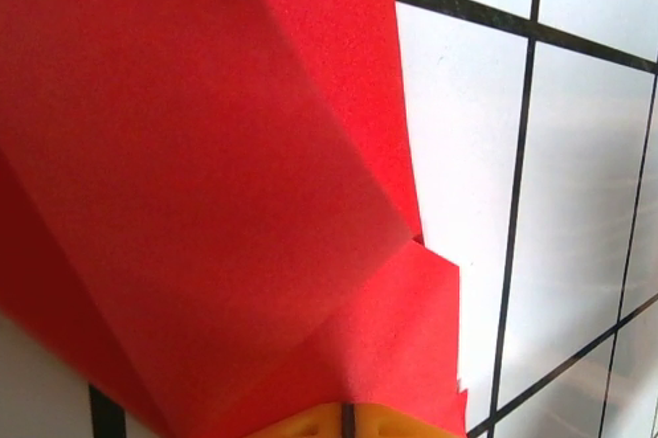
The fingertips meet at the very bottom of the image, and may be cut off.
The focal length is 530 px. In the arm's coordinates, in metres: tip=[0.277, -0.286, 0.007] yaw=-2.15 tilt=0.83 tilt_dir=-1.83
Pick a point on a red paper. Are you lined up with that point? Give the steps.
Red paper: at (184, 155)
Spot straight below the gripper: (348, 427)
Error right in the image ≈ -0.029 m
Error up in the image ≈ 0.050 m
Image right, in the arm's axes = (cos(yaw), sin(yaw)) = (cos(-2.15), sin(-2.15)) = (-0.547, -0.837)
Image up, in the arm's axes = (-sin(yaw), cos(yaw)) = (0.837, -0.547)
Move = error right × image right + error up × image up = -0.029 × (-0.547, -0.837) + 0.050 × (0.837, -0.547) = (0.058, -0.003) m
Goal = tip + move = (0.277, -0.286) + (0.058, -0.003) = (0.335, -0.289) m
Length of the move = √(0.058² + (-0.003)²) = 0.058 m
Lined up (within 0.02 m)? 0.058 ≥ 0.02, so no
